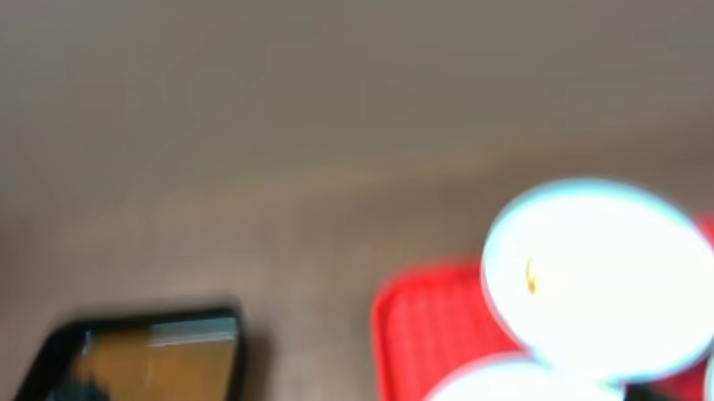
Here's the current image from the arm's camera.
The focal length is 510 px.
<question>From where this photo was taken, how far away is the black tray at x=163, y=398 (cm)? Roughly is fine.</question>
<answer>~42 centimetres</answer>
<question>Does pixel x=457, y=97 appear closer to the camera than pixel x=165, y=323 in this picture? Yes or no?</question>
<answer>no</answer>
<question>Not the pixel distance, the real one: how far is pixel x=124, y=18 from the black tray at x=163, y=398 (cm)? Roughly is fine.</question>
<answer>~36 centimetres</answer>
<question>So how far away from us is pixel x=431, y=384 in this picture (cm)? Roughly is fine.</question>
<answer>~39 centimetres</answer>
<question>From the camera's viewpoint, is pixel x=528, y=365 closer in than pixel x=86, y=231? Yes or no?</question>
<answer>yes</answer>
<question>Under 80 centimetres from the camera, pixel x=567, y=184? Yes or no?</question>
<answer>yes</answer>
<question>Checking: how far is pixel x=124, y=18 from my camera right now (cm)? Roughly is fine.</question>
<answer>~50 centimetres</answer>
